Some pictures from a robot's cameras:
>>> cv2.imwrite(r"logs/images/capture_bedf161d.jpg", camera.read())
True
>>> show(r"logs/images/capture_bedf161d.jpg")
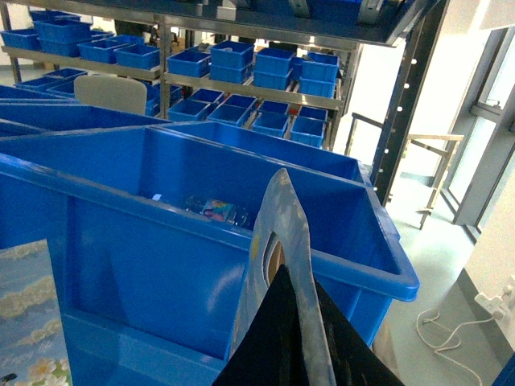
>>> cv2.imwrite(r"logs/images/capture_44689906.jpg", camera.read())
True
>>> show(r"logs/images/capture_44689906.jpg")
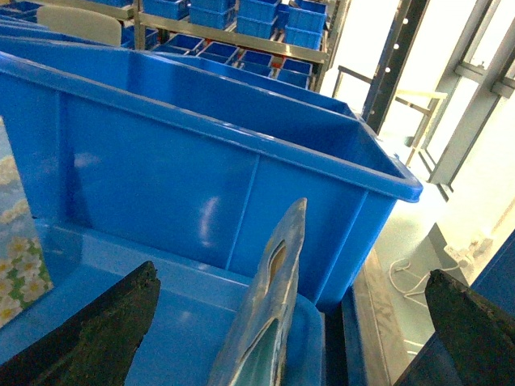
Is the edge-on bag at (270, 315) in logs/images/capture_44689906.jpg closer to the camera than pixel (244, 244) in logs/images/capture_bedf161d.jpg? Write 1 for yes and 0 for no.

1

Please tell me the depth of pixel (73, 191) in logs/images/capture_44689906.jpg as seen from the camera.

34.2 centimetres

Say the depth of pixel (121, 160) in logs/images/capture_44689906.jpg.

31.5 centimetres

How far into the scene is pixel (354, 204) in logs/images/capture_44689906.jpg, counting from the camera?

28.8 centimetres

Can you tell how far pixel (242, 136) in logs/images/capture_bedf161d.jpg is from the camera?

95.3 centimetres

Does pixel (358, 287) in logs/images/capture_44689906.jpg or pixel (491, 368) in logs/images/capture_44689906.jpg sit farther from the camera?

pixel (358, 287) in logs/images/capture_44689906.jpg

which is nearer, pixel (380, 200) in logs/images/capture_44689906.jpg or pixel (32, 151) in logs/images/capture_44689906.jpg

pixel (380, 200) in logs/images/capture_44689906.jpg

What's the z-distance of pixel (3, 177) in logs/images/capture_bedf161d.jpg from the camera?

32.5 centimetres

